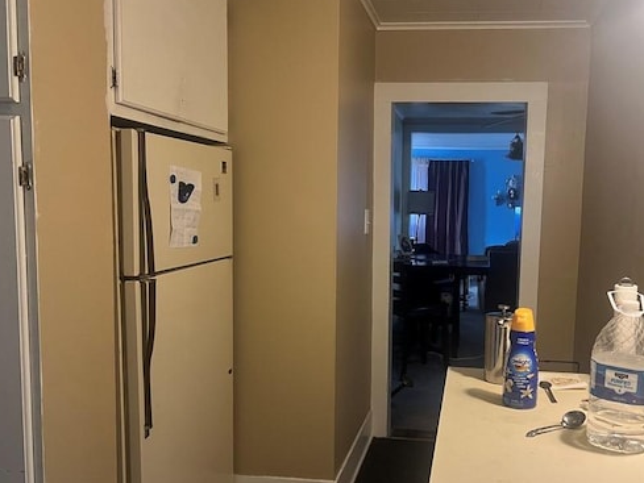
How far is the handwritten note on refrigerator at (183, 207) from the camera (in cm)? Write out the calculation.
Edges: (184, 167), (184, 247)
Actual size across the line of sight ≈ 26.7 cm
Size in the image = 247 - 167 = 80 px
Focal length ≈ 610 px
Distance = focal length · actual size / size in the image = 610 · 26.7 / 80 = 203.6 cm
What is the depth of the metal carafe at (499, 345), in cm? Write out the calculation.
Edges: (500, 305), (491, 383)
Actual size across the line of sight ≈ 22.6 cm
Size in the image = √((500 - 491)² + (383 - 305)²) = 79 px
Distance = focal length · actual size / size in the image = 610 · 22.6 / 79 = 174.5 cm
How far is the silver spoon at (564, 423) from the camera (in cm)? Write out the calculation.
Edges: (527, 432), (585, 421)
Actual size across the line of sight ≈ 13.9 cm
Size in the image = √((585 - 527)² + (432 - 421)²) = 59 px
Distance = focal length · actual size / size in the image = 610 · 13.9 / 59 = 143.7 cm
